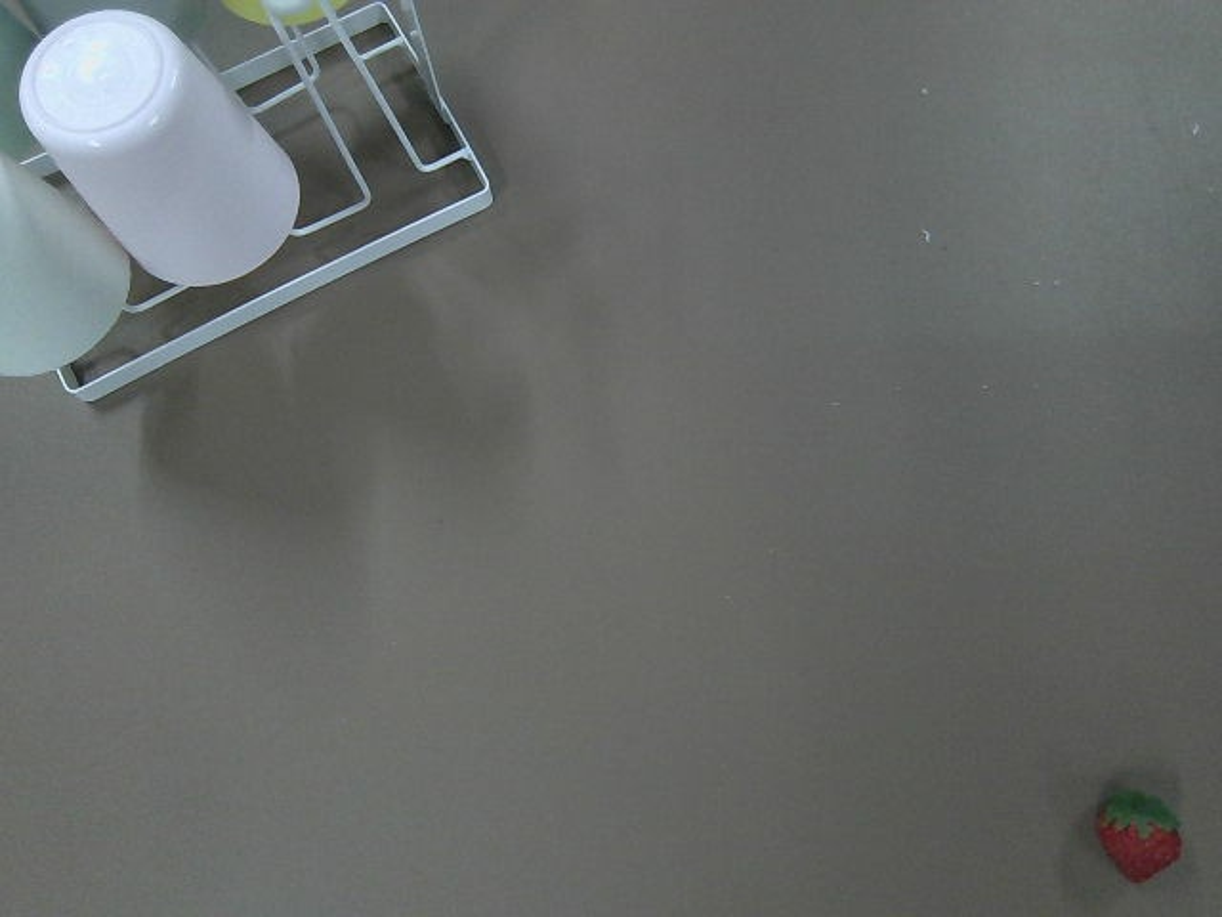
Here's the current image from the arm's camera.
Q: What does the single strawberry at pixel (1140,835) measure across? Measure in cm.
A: My estimate is 3.3 centimeters.
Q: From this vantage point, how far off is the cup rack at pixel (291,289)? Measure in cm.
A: Maybe 43.7 centimeters.
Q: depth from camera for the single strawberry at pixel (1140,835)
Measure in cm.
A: The depth is 36.6 centimeters.
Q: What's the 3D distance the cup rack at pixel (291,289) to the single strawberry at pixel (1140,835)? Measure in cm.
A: Roughly 45.3 centimeters in a straight line.
